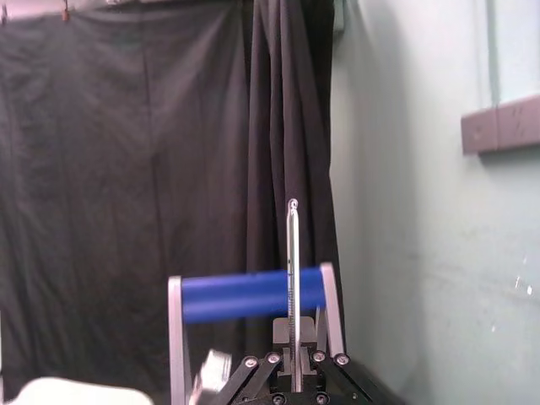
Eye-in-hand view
depth at the point at (380,90) (inches) = 42.9
depth at the point at (224,342) (inches) = 45.7
depth at the point at (332,180) (inches) = 57.7
depth at the point at (488,314) (inches) = 29.9
depth at the point at (361,362) (inches) = 52.7
